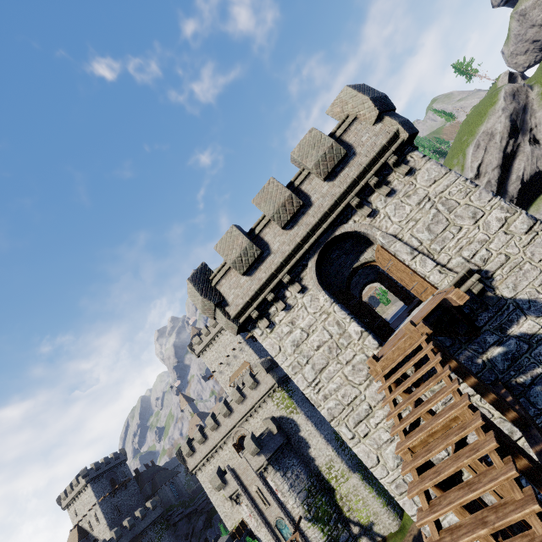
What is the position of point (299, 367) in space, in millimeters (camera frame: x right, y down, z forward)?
(1116, 3780, 10656)

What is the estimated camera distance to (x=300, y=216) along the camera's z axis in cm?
1102

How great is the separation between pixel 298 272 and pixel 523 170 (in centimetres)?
6700

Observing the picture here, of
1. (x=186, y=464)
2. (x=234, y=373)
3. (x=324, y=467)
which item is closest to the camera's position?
(x=324, y=467)

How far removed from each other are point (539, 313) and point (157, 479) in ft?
284

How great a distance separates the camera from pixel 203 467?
133 ft

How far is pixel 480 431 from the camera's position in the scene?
4324 mm

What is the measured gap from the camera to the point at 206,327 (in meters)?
55.5

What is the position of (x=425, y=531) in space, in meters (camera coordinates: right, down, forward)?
(4.87, 8.20, 8.53)

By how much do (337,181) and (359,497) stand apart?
37554mm

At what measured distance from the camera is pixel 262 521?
32.4 meters

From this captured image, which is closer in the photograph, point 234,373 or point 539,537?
point 539,537

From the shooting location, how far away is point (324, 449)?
113 feet

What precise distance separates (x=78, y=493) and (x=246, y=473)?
184 ft

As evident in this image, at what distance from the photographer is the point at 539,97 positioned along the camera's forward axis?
5259 centimetres

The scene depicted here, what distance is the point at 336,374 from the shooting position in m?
10.1

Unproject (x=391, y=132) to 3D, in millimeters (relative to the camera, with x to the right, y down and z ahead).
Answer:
(4509, -5173, 10125)

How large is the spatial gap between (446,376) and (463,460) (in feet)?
5.09

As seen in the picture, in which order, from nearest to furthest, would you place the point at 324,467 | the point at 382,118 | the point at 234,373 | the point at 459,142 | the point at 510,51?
the point at 382,118
the point at 324,467
the point at 234,373
the point at 459,142
the point at 510,51

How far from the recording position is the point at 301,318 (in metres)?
10.9

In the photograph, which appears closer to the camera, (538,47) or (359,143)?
(359,143)

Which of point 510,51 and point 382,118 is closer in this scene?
point 382,118

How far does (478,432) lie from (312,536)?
37957mm
